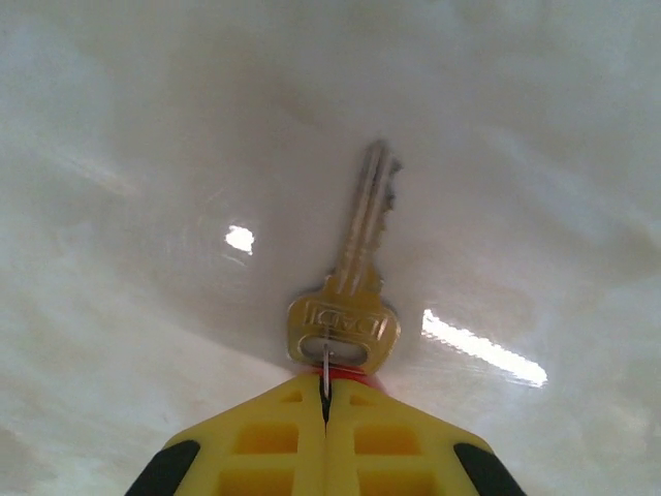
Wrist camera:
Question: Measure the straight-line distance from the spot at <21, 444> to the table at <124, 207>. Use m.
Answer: 0.095m

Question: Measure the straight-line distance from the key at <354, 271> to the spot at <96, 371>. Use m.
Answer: 0.076m

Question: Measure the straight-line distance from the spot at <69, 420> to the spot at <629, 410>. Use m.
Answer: 0.150m

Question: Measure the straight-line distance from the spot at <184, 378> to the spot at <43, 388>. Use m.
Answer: 0.043m

